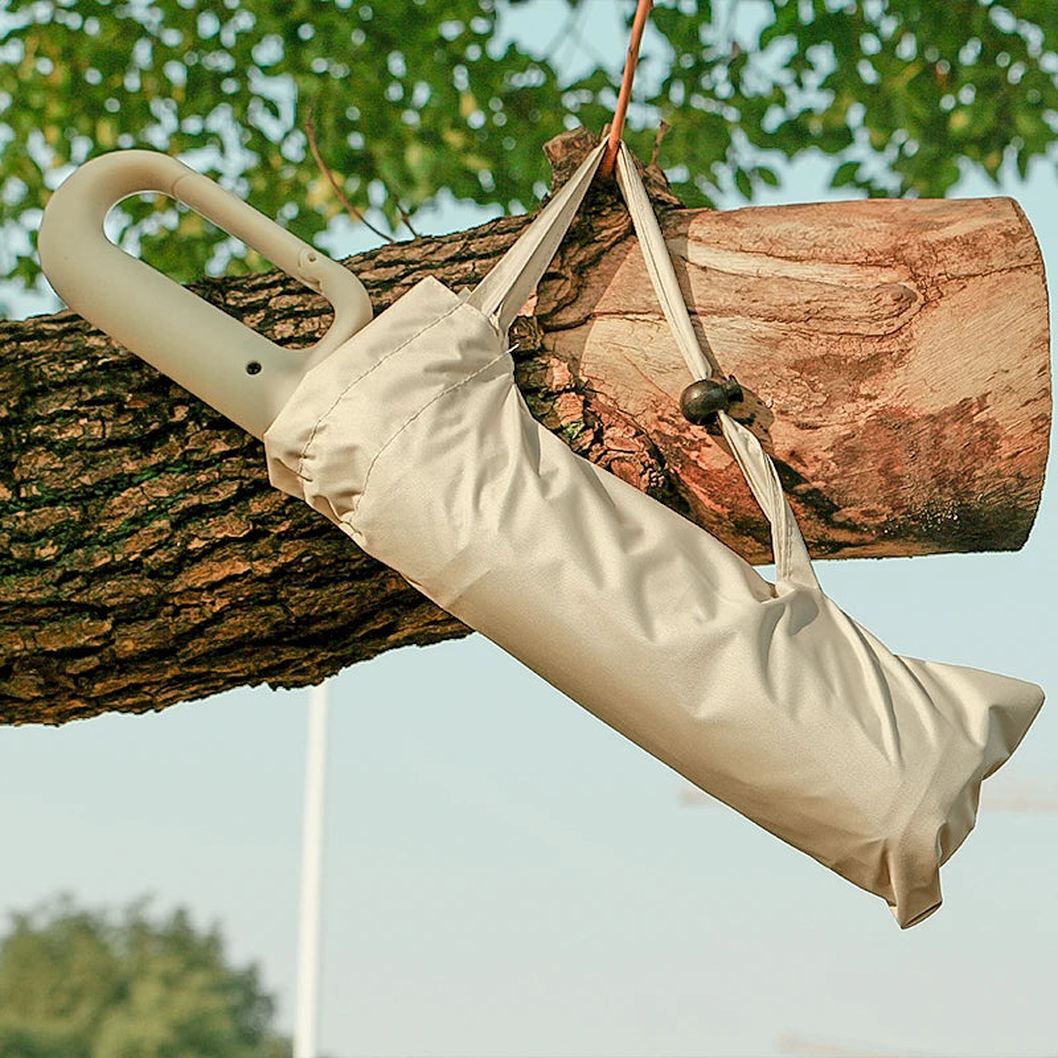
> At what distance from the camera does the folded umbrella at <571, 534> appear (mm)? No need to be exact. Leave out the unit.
637
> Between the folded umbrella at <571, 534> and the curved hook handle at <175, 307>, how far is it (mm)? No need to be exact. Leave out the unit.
154
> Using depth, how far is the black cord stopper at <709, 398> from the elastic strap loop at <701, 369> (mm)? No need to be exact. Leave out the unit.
14
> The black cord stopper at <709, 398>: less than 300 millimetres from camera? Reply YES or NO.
NO
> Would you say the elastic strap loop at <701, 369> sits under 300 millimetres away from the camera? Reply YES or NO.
NO
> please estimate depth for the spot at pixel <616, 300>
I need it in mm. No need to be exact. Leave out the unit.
707
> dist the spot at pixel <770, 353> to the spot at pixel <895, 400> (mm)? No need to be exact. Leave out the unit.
44
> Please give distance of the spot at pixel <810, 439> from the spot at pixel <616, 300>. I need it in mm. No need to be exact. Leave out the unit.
82
